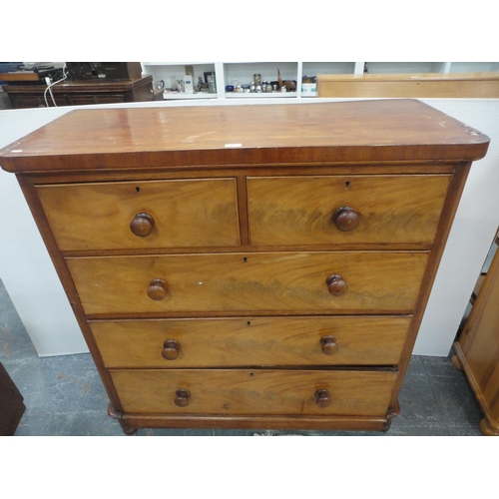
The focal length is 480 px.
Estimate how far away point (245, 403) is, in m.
1.532
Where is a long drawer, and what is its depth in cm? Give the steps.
Location: (249, 281)
Opposite edges: (75, 281), (422, 275)
Size in the image = sqrt((422 - 75)^2 + (281 - 275)^2) = 347 px
True size: about 96.0 cm
Distance from the camera = focal length * true size / size in the image = 480 * 96.0 / 347 = 132.8 cm
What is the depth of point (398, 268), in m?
1.300
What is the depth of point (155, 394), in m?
1.525
